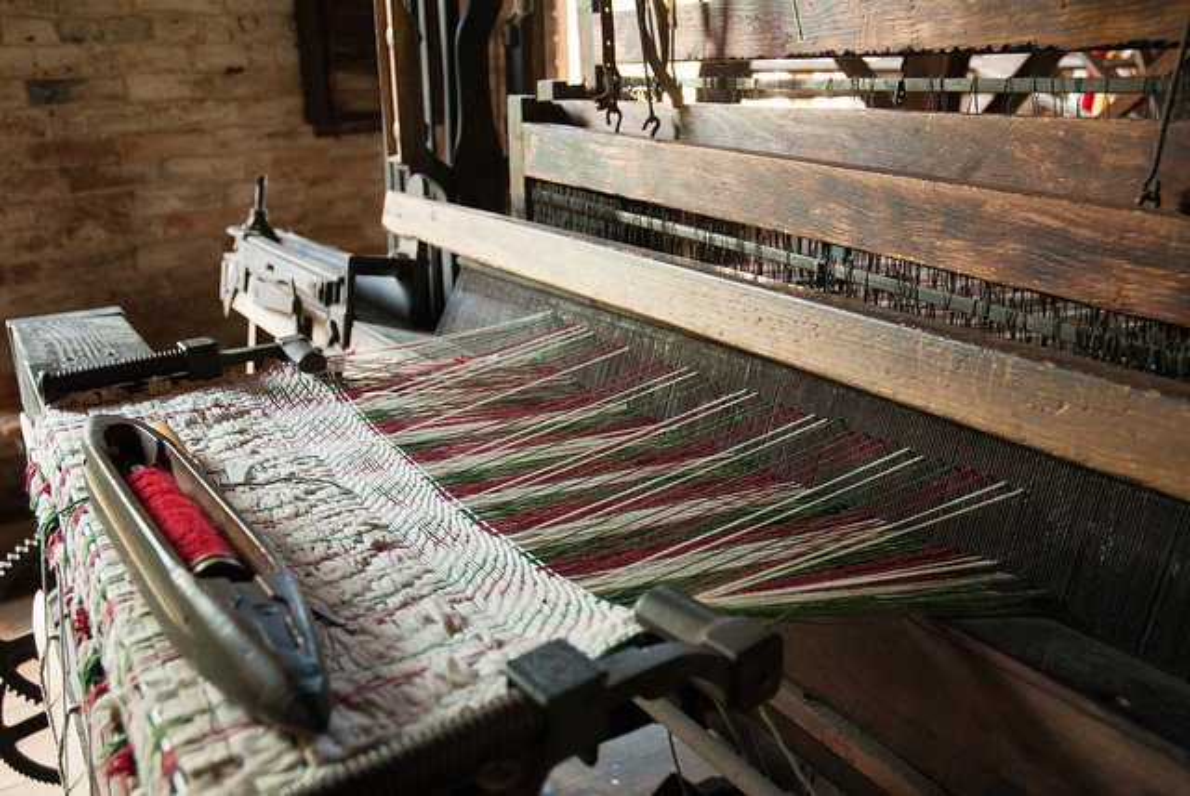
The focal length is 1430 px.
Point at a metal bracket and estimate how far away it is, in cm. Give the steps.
Pixel: (647, 672)
Endpoints: (532, 700), (780, 638)
Size in pixels = √((780 - 532)² + (700 - 638)²) = 256 px
True size ≈ 17.9 cm
Distance = focal length · true size / size in pixels = 1430 · 17.9 / 256 = 100.0 cm
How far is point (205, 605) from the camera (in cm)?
100.4
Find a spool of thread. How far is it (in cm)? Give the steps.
Pixel: (185, 525)
Endpoints: (136, 471), (235, 579)
Size in pixels = √((235 - 136)² + (579 - 471)²) = 147 px
True size ≈ 11.5 cm
Distance = focal length · true size / size in pixels = 1430 · 11.5 / 147 = 111.9 cm
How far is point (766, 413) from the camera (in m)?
1.518
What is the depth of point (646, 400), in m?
1.627
